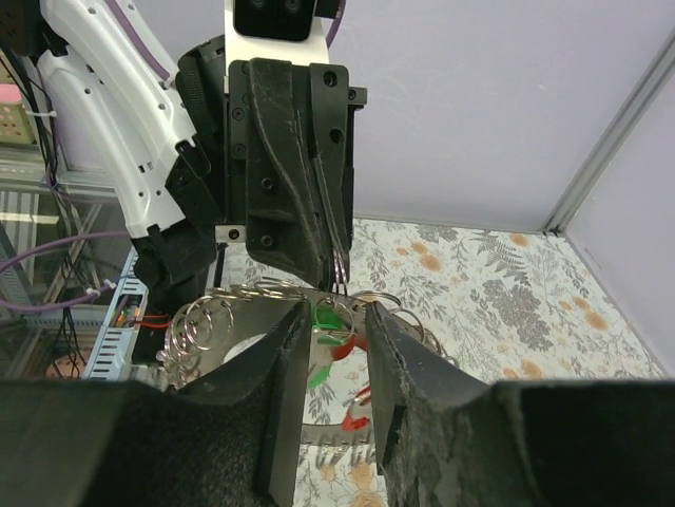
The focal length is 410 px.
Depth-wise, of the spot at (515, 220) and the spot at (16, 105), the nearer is the spot at (16, 105).
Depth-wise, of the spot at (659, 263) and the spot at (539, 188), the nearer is the spot at (659, 263).
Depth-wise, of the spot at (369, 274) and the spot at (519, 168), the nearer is the spot at (369, 274).
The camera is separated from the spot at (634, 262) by 75.1 centimeters.
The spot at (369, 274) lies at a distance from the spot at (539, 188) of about 45.5 centimeters.
